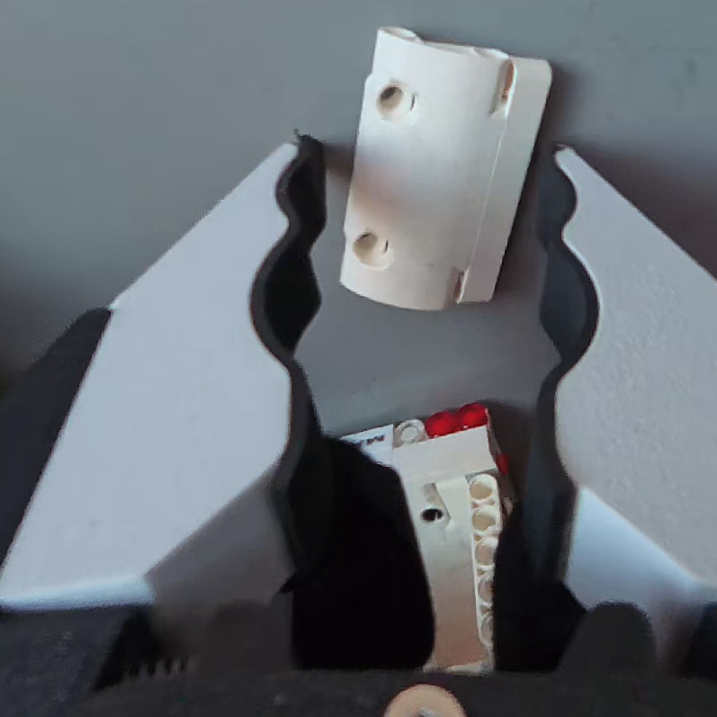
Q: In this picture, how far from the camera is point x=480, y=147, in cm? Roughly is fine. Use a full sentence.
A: Point x=480, y=147 has a depth from the camera of 14 cm.
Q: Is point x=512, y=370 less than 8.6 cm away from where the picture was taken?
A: No
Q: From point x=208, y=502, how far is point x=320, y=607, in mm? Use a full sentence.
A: In the real scene, point x=208, y=502 and point x=320, y=607 are separated by 147 mm, point to point.
